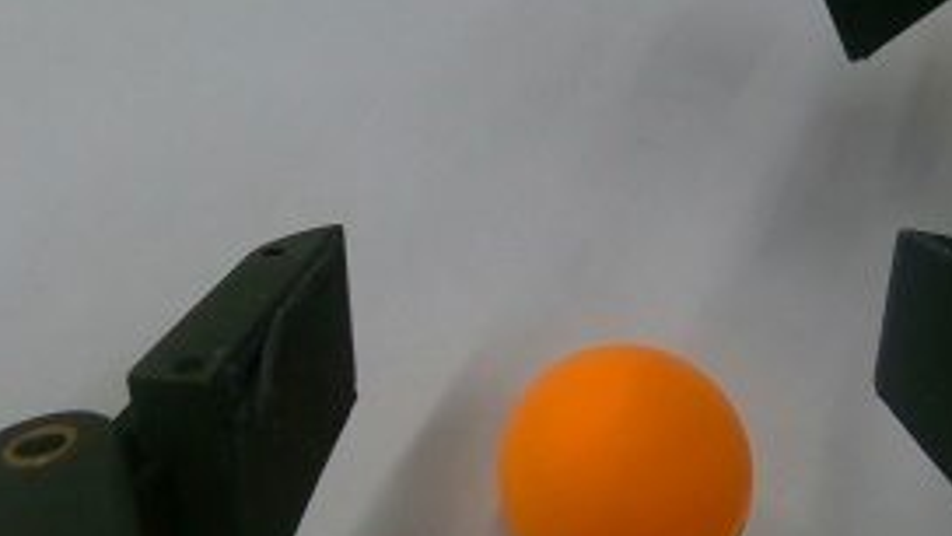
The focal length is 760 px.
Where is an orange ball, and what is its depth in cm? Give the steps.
Position in the image: (628, 474)
Opposite edges: (498, 474), (754, 474)
Span in the image = 754 - 498 = 256 px
Physical span ~ 3.8 cm
Distance from the camera = focal length * physical span / span in the image = 760 * 3.8 / 256 = 11.3 cm
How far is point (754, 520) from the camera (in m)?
0.14
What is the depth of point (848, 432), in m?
0.16
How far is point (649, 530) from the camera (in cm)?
10.5
